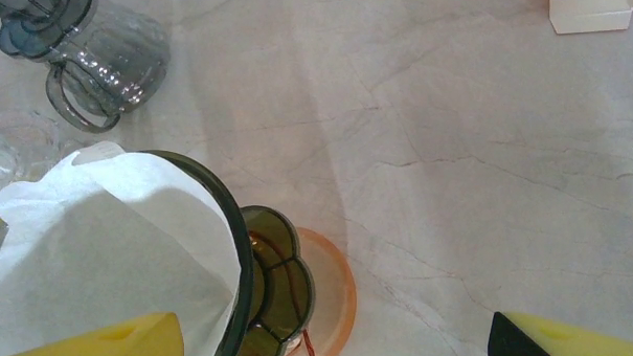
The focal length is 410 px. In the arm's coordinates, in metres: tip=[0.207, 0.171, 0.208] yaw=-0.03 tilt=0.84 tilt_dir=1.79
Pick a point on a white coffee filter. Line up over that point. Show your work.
White coffee filter: pixel (94, 229)
Going straight down, the gripper lands at: (415, 329)
Gap right in the picture ≈ -0.114 m
Gap up in the picture ≈ 0.041 m
Picture right, in the arm's axes = (cos(yaw), sin(yaw)) = (cos(-0.03), sin(-0.03)) = (1.000, -0.030)
Picture up, in the arm's axes = (-sin(yaw), cos(yaw)) = (0.030, 1.000)
Move = gap right × picture right + gap up × picture up = -0.114 × (1.000, -0.030) + 0.041 × (0.030, 1.000) = (-0.113, 0.044) m
Target = tip + move = (0.207, 0.171) + (-0.113, 0.044) = (0.094, 0.215) m
Distance to move = √((-0.113)² + 0.044²) = 0.121 m
Lined up already (within 0.02 m)? 0.121 ≥ 0.02, so no
